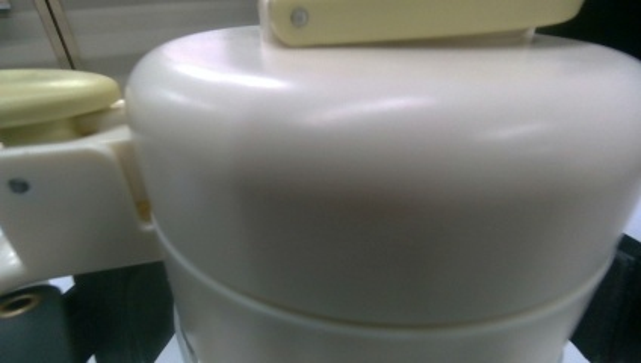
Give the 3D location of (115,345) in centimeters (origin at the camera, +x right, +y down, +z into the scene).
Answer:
(-4.1, 3.3, 6.5)

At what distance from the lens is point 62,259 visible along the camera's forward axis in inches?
2.32

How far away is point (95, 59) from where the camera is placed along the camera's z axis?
3.804 ft

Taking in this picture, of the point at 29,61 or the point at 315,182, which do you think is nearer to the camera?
the point at 315,182

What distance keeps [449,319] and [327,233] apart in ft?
0.083

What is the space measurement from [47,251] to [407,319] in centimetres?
6.3

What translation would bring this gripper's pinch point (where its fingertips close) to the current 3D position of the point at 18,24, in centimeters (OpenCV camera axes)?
(-90.7, -47.4, 85.9)

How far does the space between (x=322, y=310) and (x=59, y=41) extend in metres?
1.404

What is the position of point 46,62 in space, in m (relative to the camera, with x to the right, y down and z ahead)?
(-0.891, -0.386, 1.056)

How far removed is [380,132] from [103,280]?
58 mm

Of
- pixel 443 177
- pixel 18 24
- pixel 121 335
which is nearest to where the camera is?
pixel 443 177

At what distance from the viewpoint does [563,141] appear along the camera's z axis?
0.144 feet

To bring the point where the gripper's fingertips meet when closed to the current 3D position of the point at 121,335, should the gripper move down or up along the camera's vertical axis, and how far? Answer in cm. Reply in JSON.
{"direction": "down", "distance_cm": 2.3}

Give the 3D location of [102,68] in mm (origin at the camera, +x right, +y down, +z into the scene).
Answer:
(-797, -412, 1186)

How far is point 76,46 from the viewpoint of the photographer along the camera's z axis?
1.103m

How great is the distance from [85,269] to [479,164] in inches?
2.71

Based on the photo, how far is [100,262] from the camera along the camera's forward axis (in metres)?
0.060

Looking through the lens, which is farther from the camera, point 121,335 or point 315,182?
point 121,335

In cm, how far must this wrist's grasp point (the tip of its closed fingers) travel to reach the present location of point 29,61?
135.5

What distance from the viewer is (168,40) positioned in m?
1.293

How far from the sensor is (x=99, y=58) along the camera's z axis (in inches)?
45.87

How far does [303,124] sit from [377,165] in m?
0.011

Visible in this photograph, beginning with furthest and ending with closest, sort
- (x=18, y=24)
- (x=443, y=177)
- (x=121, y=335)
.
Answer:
(x=18, y=24) → (x=121, y=335) → (x=443, y=177)

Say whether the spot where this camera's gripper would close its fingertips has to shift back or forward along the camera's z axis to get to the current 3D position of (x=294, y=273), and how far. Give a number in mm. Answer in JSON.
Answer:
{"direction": "back", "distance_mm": 63}

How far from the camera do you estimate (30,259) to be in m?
0.058

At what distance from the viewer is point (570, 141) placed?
4.4cm

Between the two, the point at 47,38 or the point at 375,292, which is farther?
the point at 47,38
